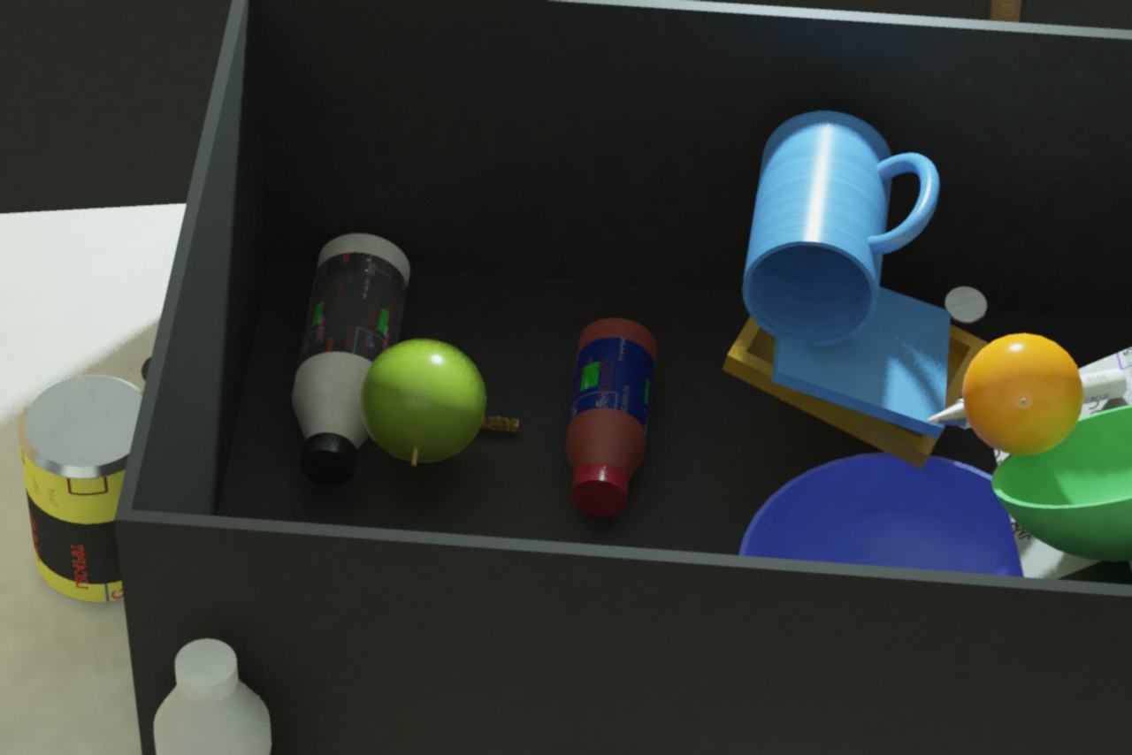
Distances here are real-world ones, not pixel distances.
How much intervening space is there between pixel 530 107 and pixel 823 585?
440mm

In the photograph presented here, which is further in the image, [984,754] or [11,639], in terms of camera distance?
[11,639]

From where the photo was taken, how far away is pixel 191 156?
12.759ft

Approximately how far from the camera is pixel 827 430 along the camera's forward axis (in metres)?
2.398

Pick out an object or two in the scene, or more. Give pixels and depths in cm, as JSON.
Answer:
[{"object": "bottle", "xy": [609, 412], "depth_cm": 234.9}, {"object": "can", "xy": [78, 481], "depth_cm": 223.8}]

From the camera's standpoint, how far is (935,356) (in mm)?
2315

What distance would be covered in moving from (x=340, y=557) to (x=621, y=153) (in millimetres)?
417

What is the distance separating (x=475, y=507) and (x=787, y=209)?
0.252 meters

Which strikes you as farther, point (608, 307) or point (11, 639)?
point (608, 307)

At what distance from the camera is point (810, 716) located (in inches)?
83.60

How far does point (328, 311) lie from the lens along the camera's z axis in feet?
7.847

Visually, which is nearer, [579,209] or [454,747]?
[454,747]

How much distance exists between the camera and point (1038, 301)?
96.58 inches

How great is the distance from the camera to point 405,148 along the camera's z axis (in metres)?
2.413

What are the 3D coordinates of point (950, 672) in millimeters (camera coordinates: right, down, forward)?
(188, 144, 2087)

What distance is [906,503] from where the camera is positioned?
2.325m

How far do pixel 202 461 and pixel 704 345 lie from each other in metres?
0.321

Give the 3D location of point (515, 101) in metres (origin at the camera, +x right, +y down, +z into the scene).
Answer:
(-0.028, -0.154, 2.378)
